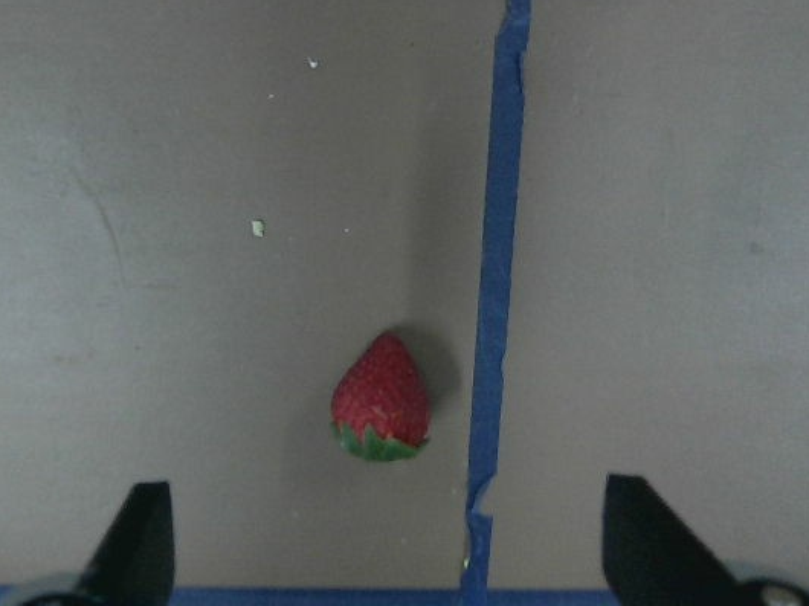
### Do you know how wide the red strawberry is, in meters? Digits only.
0.028

